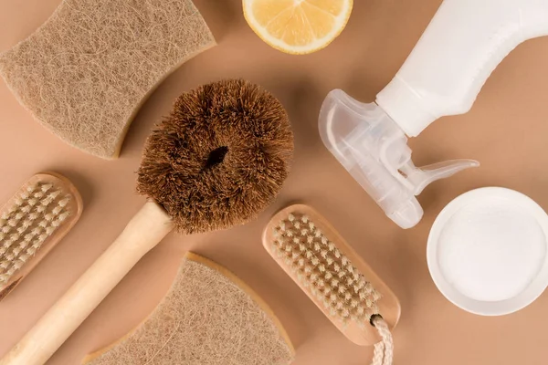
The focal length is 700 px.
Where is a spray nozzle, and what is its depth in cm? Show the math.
Pixel: (379, 155)
Endpoints: (324, 102), (421, 208)
Span in the image = sqrt((421 - 324)^2 + (208 - 102)^2) = 144 px
True span: about 7.9 cm
Depth = focal length * true span / span in the image = 700 * 7.9 / 144 = 38.4 cm
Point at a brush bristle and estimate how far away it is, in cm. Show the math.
Pixel: (217, 157)
Endpoints: (164, 208), (276, 99)
Span in the image = sqrt((276 - 164)^2 + (208 - 99)^2) = 156 px
True span: about 8.2 cm
Depth = focal length * true span / span in the image = 700 * 8.2 / 156 = 36.8 cm
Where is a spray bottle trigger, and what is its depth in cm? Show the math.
Pixel: (433, 172)
Endpoints: (407, 178), (479, 162)
Span in the image = sqrt((479 - 407)^2 + (178 - 162)^2) = 74 px
True span: about 4.0 cm
Depth = focal length * true span / span in the image = 700 * 4.0 / 74 = 37.8 cm
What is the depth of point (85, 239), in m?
0.414
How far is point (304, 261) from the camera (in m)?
0.396
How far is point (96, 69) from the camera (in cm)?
38.9
